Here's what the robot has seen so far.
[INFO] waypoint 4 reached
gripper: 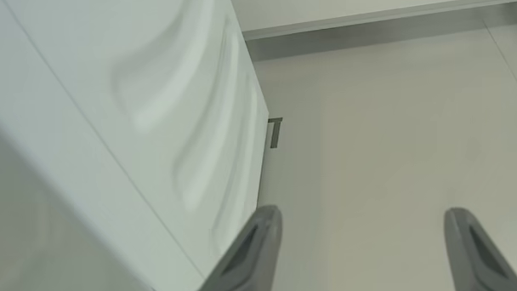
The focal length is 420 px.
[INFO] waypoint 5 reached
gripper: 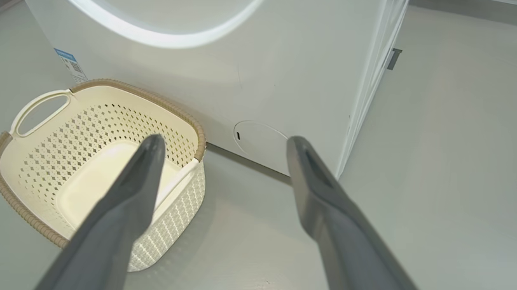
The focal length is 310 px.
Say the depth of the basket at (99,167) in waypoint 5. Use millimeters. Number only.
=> 562
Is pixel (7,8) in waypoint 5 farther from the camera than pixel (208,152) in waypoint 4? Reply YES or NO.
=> YES
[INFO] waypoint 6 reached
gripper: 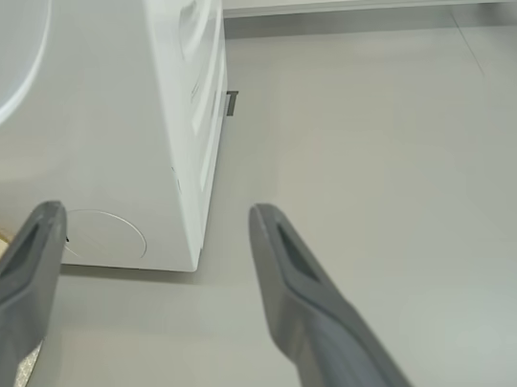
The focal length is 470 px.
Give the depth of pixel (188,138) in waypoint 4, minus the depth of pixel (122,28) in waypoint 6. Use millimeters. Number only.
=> 72
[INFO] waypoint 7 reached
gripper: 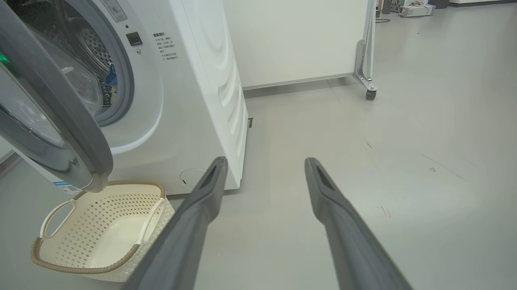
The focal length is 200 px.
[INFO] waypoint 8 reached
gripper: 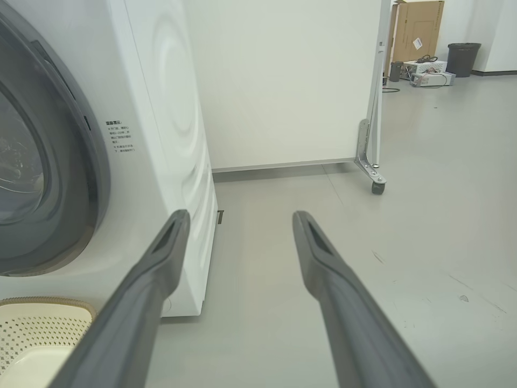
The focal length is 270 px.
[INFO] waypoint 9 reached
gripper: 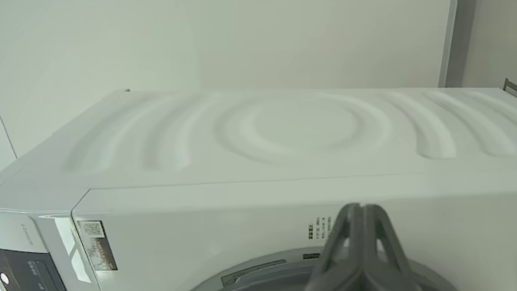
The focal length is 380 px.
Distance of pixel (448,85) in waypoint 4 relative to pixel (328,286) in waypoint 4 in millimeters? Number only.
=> 447
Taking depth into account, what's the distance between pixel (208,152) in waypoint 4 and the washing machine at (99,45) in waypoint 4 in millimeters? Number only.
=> 176
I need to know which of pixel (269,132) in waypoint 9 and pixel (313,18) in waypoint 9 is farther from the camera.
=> pixel (313,18) in waypoint 9
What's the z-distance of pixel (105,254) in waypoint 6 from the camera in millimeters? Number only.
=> 563
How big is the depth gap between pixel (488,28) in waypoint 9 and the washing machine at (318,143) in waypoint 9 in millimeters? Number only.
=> 337
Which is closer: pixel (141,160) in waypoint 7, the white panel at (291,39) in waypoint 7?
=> pixel (141,160) in waypoint 7
